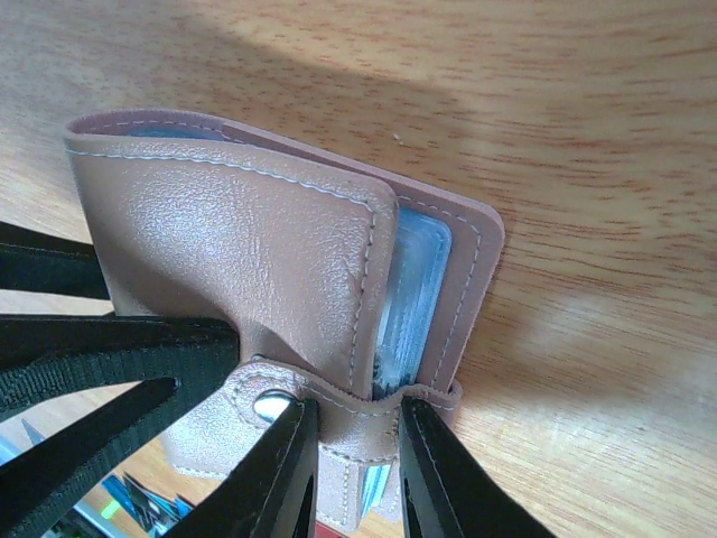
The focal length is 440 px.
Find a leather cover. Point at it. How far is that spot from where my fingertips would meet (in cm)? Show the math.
Where the fingertips would meet: at (358, 422), depth ≈ 9.5 cm
Leather cover: at (242, 224), depth ≈ 8.0 cm
Forward = object depth − fingertip depth = 8.0 − 9.5 = -1.5 cm
Right of the fingertips ≈ -2.1 cm
Down from the fingertips ≈ -4.1 cm
Distance = √(forward² + right² + down²) = √((-1.5)² + (-2.1)² + (-4.1)²) = 4.8 cm
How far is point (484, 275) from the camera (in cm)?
7.6
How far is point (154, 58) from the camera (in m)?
0.092
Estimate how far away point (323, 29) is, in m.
0.070
